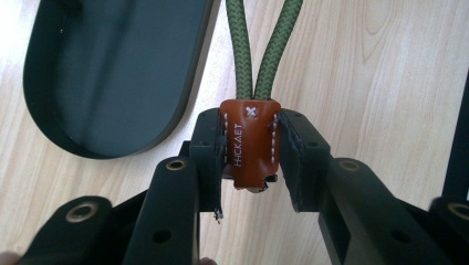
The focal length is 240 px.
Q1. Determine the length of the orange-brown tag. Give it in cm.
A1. 3.5 cm.

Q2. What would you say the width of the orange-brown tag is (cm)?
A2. 2.1 cm.

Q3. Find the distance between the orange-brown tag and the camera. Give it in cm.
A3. 9.4 cm.

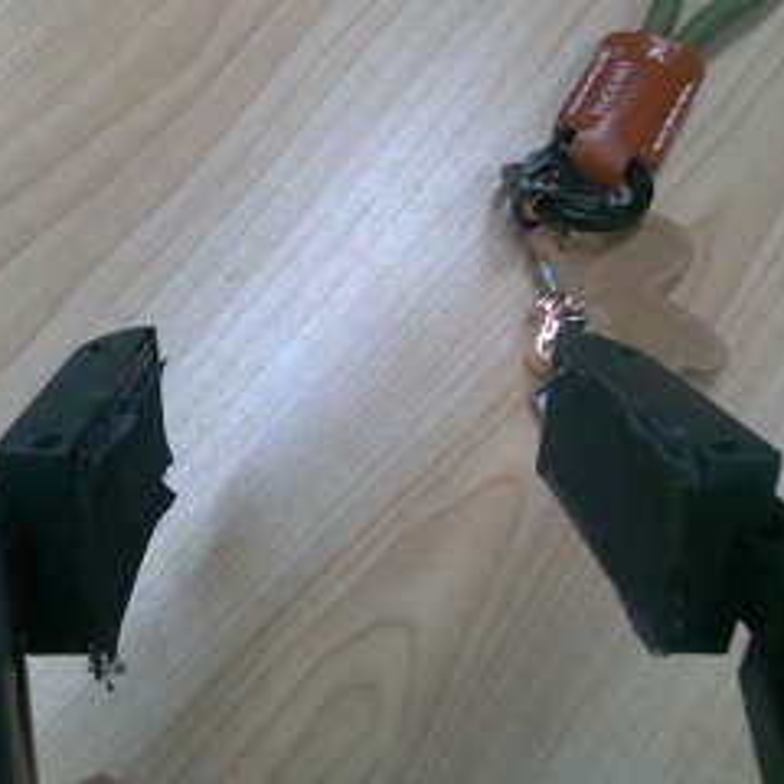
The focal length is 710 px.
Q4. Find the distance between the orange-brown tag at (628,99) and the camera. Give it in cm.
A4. 16.2 cm.

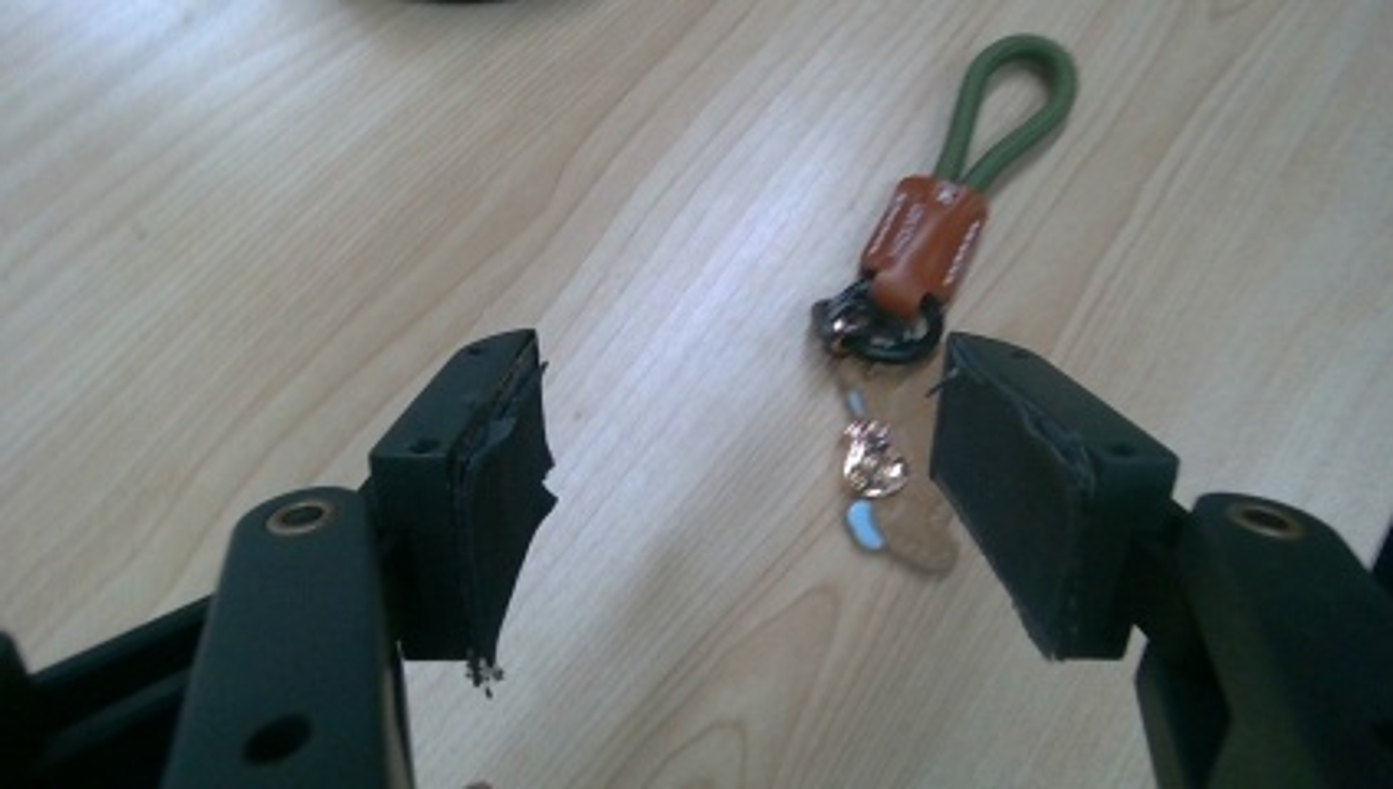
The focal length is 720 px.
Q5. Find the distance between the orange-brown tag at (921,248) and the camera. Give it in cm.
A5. 18.7 cm.

